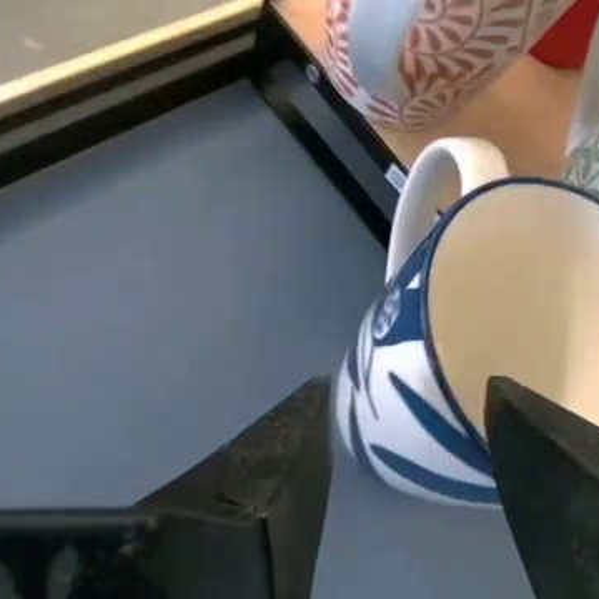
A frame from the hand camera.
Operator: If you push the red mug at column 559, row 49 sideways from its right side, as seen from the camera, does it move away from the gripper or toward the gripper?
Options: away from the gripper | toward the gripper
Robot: toward the gripper
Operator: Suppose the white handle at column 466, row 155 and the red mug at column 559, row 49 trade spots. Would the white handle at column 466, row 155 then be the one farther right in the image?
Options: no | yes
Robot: yes
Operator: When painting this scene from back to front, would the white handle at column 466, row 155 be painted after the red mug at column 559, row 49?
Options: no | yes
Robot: yes
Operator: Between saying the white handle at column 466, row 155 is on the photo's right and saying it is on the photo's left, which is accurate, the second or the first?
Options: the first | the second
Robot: the first
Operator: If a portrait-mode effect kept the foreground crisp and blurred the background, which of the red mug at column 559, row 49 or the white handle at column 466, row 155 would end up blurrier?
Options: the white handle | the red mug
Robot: the red mug
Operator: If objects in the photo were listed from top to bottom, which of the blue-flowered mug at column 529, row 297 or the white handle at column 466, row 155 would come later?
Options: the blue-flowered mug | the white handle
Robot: the blue-flowered mug
